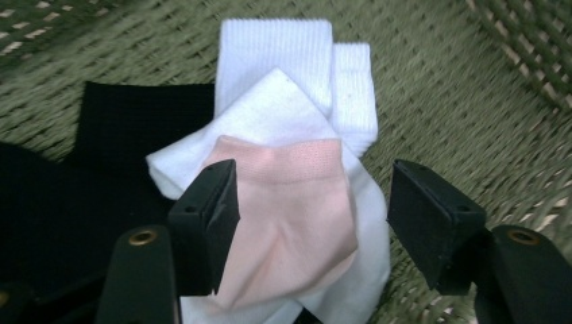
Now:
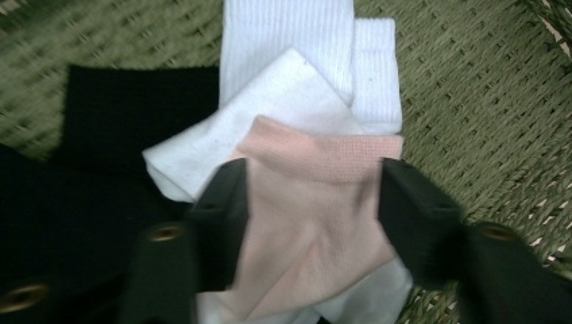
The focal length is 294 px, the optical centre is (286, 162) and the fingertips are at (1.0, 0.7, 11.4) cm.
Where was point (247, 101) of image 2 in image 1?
[238, 113]
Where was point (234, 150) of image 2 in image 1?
[224, 153]
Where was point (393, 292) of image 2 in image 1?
[368, 285]
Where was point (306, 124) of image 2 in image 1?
[289, 132]
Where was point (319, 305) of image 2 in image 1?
[300, 297]
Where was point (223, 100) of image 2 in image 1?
[217, 112]
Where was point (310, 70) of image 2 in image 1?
[293, 86]
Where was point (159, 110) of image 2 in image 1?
[162, 120]
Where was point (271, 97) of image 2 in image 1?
[259, 109]
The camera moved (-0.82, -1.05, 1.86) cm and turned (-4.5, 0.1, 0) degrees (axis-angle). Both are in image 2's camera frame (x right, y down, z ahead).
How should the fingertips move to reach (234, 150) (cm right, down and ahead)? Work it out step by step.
Match in image 1: (224, 153)
Lens distortion: small
Corrected for the turn = (224, 153) rotated by (4.5, -0.1, 0) degrees = (223, 130)
Disparity in y = 130 - 150 = -20 px
Pixels from centre = 130 - 162 = -32 px
Depth = (focal length * move down - pixels from centre * move ahead) / disparity = (294 * (-1.05) - (-32) * 1.86) / (-20) = (-308.7 - (-59.52)) / (-20) = -249.18 / (-20) = 12.5 cm
Right of the camera = (x - centre x) * depth / focal length = (234 - 286) * 12.5 / 294 = -2.2 cm
Down from the camera = (y - centre y) * depth / focal length = (150 - 162) * 12.5 / 294 = -0.5 cm
Offset = (right, down, depth) - fingertips = (-2.2, -0.5, 12.5) - (1.0, 0.7, 11.4) = (-3.2, -1.2, 1.1) cm
Between the fingers? maybe
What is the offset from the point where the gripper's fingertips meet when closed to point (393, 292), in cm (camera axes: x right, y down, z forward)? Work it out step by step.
Match in image 1: (368, 285)
Lens distortion: small
Corrected for the turn = (368, 285) rotated by (4.5, -0.1, 0) degrees = (365, 259)
Disparity in y = 259 - 292 = -33 px
Pixels from centre = 259 - 162 = 97 px
Depth = (focal length * move down - pixels from centre * move ahead) / disparity = (294 * (-1.05) - 97 * 1.86) / (-33) = (-308.7 - 180.42) / (-33) = -489.12 / (-33) = 14.8 cm
Right of the camera = (x - centre x) * depth / focal length = (393 - 286) * 14.8 / 294 = 5.4 cm
Down from the camera = (y - centre y) * depth / focal length = (292 - 162) * 14.8 / 294 = 6.5 cm
Offset = (right, down, depth) - fingertips = (5.4, 6.5, 14.8) - (1.0, 0.7, 11.4) = (4.4, 5.8, 3.4) cm
Between the fingers? no
